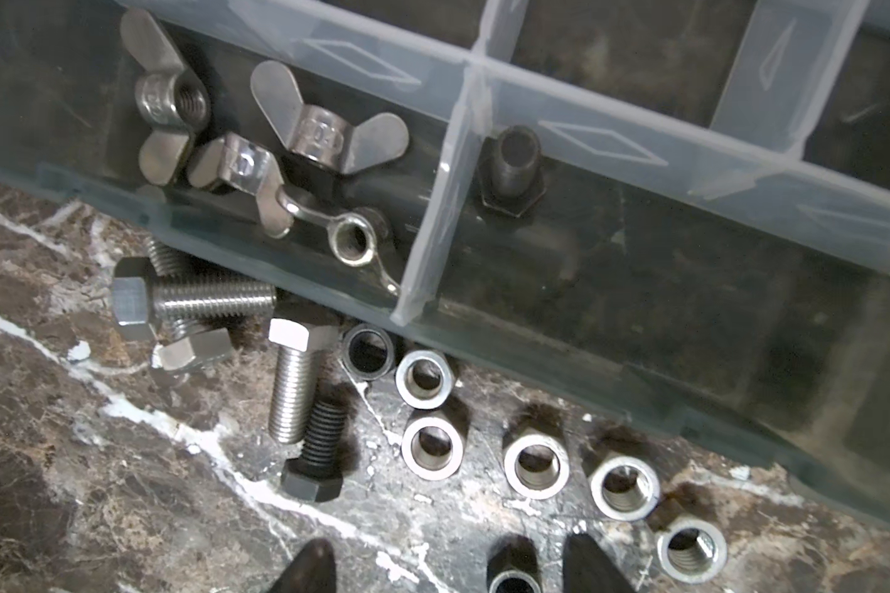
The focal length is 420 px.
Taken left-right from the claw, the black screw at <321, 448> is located 48 millimetres left.
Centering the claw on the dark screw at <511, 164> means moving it 19 millimetres right and 70 millimetres up.
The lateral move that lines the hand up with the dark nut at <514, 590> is 27 millimetres right.
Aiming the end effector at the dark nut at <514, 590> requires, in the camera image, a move down.
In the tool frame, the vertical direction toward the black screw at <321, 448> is down.
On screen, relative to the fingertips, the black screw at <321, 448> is higher.
